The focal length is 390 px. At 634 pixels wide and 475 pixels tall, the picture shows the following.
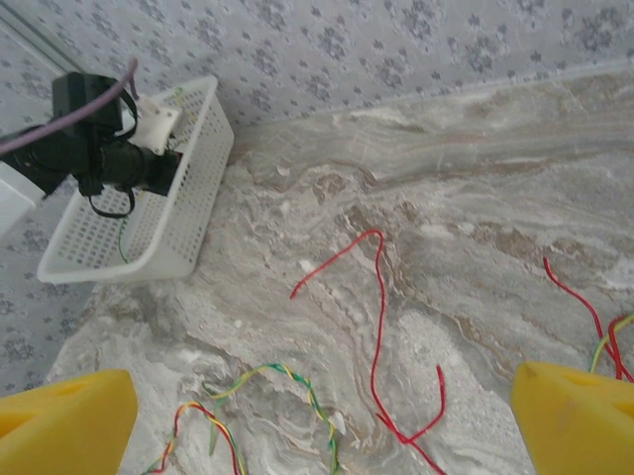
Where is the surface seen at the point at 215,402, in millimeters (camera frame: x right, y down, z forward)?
(-119, 190, 445)

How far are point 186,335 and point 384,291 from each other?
28.0 centimetres

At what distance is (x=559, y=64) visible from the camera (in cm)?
44.4

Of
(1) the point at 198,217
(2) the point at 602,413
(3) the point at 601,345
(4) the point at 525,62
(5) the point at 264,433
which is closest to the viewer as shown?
(2) the point at 602,413

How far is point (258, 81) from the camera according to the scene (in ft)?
2.005

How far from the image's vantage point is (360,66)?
0.529 meters

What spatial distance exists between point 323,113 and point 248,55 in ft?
0.456

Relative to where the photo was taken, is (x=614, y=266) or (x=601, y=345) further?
(x=614, y=266)

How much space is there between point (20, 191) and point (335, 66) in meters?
0.407

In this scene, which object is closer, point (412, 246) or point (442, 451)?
point (442, 451)

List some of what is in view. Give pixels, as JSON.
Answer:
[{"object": "green-and-yellow twisted strand", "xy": [292, 375]}, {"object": "kinked red cable", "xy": [382, 298]}]

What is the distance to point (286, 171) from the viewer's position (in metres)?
0.580

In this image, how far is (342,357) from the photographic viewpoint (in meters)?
0.398

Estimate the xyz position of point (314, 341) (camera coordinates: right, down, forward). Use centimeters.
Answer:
(-0.4, 11.3, 42.2)

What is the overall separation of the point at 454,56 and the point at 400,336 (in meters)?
0.345

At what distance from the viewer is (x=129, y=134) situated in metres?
0.490

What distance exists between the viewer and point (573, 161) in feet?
1.246

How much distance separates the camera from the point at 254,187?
0.598 metres
